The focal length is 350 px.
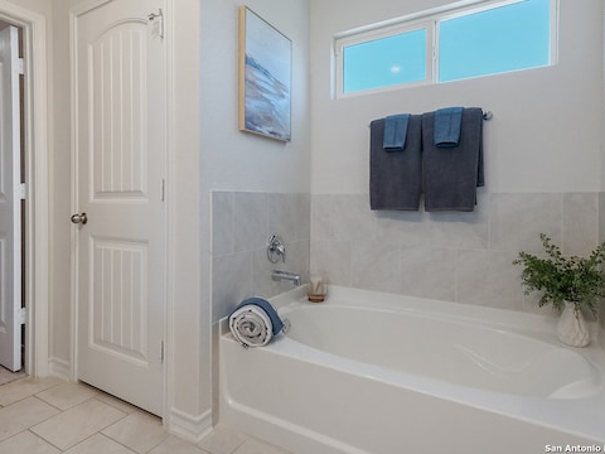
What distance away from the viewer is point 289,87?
2.16m

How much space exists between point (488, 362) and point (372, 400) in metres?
0.83

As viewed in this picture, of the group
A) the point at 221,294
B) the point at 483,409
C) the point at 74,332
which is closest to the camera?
the point at 483,409

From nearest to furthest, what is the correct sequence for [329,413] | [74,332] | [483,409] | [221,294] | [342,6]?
[483,409] < [329,413] < [221,294] < [74,332] < [342,6]

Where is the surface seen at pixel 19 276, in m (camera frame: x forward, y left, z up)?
(2.03, 1.69, -0.30)

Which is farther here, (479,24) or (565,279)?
(479,24)

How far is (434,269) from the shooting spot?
209 centimetres

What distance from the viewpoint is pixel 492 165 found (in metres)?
1.93

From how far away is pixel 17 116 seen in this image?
1.97m

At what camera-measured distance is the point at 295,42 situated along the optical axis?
7.37 feet

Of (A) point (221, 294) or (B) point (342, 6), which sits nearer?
(A) point (221, 294)

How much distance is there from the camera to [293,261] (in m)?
2.26

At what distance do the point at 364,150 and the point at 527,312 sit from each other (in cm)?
128

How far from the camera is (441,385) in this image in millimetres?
1263

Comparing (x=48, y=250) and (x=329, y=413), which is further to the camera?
(x=48, y=250)

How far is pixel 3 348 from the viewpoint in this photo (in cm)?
210

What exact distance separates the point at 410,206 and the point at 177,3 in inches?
61.3

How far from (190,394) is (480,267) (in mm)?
1631

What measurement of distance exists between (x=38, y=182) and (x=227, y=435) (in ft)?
5.76

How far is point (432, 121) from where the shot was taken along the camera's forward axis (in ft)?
6.44

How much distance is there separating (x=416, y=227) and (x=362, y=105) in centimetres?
85

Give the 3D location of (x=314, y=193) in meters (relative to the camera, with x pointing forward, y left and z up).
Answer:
(2.46, -0.08, 0.23)

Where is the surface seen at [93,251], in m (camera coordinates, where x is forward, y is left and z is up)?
(1.88, 1.14, -0.13)
